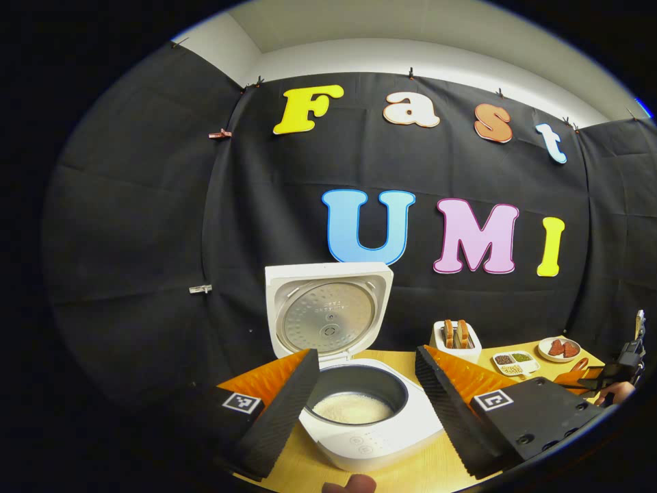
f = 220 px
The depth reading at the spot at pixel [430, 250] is 715 mm.
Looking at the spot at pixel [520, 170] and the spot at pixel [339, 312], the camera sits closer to the spot at pixel [339, 312].
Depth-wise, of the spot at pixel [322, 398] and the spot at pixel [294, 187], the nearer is the spot at pixel [322, 398].
